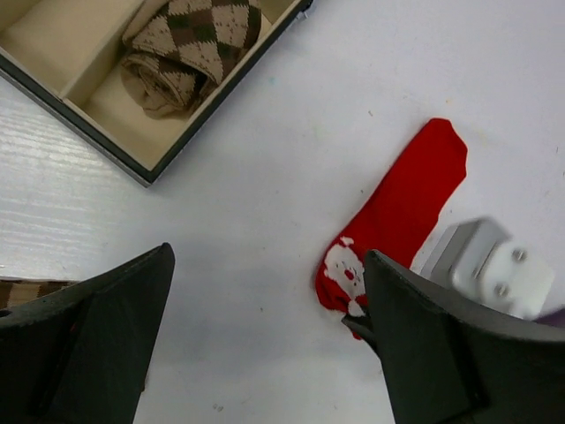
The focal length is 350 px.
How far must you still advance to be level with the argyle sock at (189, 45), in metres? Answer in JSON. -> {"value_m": 0.126}
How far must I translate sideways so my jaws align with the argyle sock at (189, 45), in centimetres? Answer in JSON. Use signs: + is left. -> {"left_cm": 5.1}
